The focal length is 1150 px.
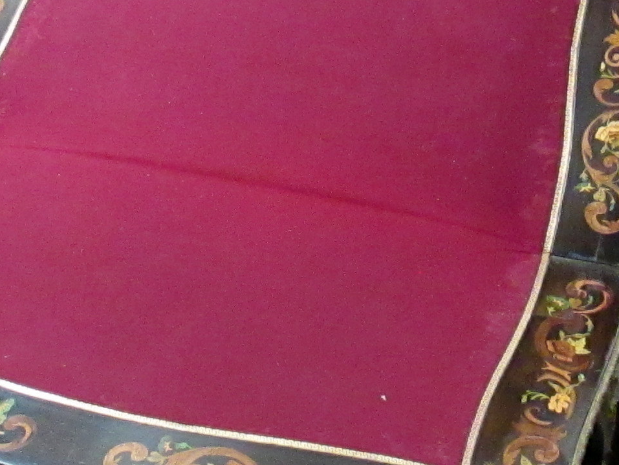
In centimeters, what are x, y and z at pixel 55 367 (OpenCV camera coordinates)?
(-24, 13, 109)

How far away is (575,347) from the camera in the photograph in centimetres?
112

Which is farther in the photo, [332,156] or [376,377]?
[332,156]

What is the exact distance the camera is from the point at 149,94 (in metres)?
1.41

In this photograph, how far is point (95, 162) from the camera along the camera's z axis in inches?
53.6

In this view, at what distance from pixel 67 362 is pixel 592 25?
687 mm

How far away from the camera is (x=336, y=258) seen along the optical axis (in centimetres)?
123

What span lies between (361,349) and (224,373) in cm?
14

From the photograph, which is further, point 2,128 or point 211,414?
point 2,128

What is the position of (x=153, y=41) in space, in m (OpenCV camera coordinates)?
(-0.19, -0.24, 1.43)

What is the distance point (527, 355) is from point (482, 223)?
0.20 m

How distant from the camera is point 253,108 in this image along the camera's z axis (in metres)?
1.38

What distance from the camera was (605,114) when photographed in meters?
1.27

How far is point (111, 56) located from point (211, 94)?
0.46 feet

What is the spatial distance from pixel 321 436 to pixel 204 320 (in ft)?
0.64

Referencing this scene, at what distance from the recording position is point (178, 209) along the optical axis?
4.26 ft

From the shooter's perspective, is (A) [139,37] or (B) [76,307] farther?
(A) [139,37]

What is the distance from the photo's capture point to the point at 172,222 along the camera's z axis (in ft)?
4.19

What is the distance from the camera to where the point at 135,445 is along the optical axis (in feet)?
3.32

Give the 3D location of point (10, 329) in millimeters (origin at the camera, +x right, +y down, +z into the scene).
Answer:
(-295, 96, 1132)

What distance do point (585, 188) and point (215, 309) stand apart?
420 millimetres
